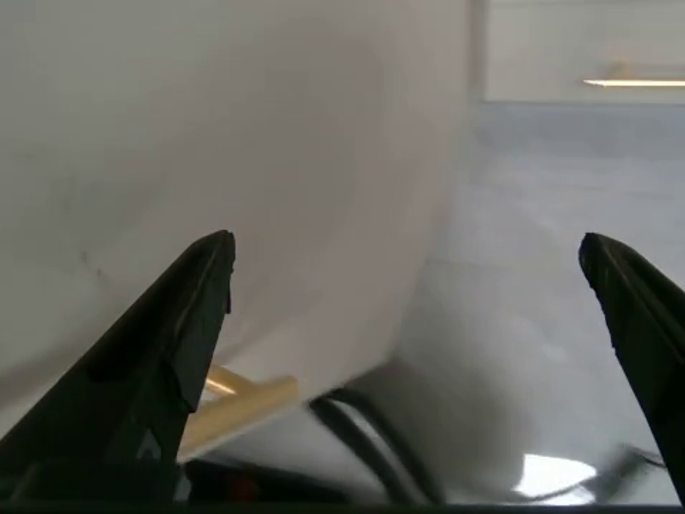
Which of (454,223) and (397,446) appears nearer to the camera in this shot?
(397,446)

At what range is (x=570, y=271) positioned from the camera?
69.8cm

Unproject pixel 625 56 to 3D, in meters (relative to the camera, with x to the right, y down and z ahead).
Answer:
(0.316, -0.224, 0.496)

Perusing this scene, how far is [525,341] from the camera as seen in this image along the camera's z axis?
70.0 cm

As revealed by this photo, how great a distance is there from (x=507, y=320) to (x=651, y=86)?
0.371 meters

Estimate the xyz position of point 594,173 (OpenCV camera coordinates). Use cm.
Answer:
(39.5, -13.1, 70.4)

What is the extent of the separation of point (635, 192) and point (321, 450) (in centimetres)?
59.2

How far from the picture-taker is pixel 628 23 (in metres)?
0.442

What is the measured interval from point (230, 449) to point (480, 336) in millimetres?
394

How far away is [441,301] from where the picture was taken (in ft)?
2.432

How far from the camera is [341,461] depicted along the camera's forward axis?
52.7cm

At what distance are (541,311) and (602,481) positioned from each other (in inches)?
10.08

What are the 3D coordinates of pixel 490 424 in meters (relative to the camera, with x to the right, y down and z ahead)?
(0.228, 0.258, 0.704)

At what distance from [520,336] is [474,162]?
0.288 meters

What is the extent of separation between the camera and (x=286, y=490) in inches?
21.49

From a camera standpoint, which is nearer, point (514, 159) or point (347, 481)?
point (347, 481)

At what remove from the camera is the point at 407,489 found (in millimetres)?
511

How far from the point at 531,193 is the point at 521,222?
49 millimetres

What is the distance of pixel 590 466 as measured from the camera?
65.7cm

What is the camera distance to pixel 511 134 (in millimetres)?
741
